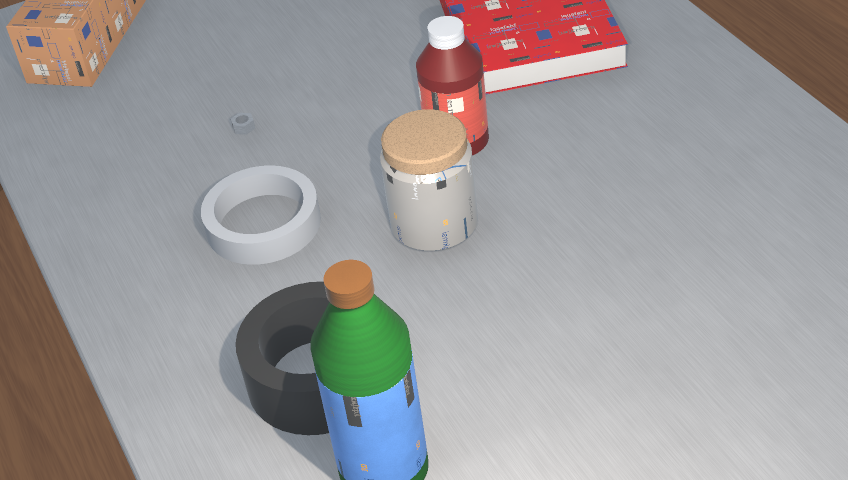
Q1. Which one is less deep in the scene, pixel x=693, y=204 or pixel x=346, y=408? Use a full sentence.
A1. Checking pixel x=693, y=204 against pixel x=346, y=408, the one with less depth is pixel x=346, y=408.

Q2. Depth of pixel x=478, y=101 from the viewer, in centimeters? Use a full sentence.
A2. The image puts pixel x=478, y=101 at a depth of 118.4 cm.

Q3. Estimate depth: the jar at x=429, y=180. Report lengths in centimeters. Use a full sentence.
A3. Along the camera's viewing axis, the jar at x=429, y=180 is 107.5 cm out.

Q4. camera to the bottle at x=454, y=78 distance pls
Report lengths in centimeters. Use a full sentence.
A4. The distance between the lens and the bottle at x=454, y=78 is 115.7 cm.

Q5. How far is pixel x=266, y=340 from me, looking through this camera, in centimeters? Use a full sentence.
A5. Relative to the camera, pixel x=266, y=340 sits at a depth of 103.1 cm.

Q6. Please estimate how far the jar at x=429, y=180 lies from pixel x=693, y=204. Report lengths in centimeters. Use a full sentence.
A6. A straight line from the jar at x=429, y=180 to pixel x=693, y=204 would be 22.9 cm long.

